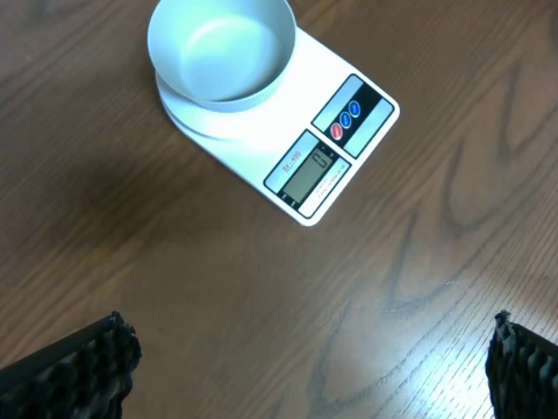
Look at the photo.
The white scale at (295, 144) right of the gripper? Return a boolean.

false

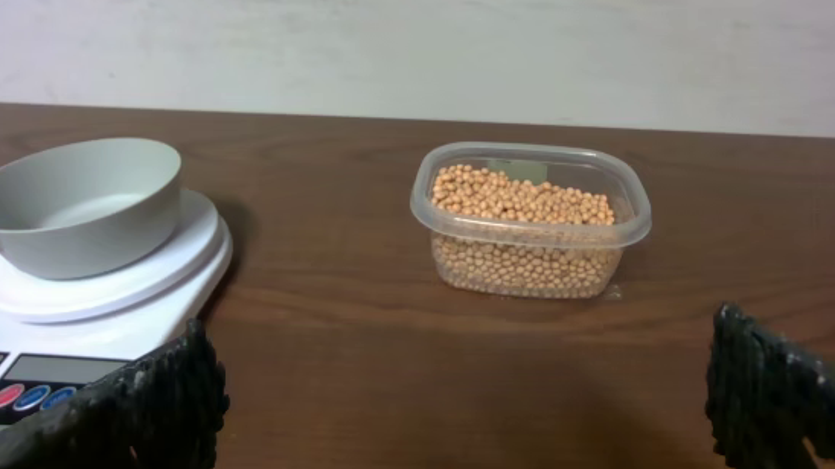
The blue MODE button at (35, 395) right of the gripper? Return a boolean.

false

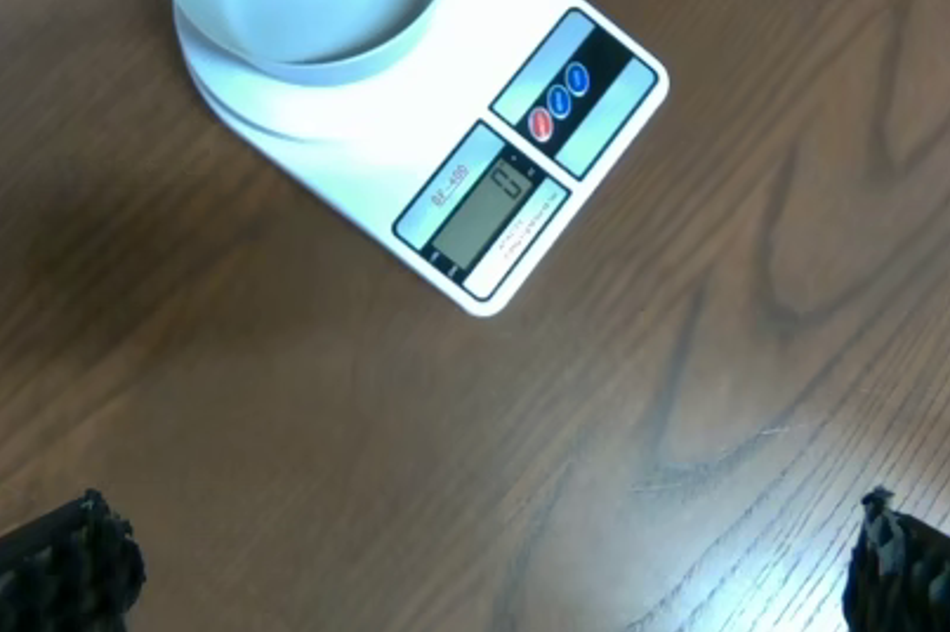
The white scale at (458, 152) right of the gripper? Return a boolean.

false

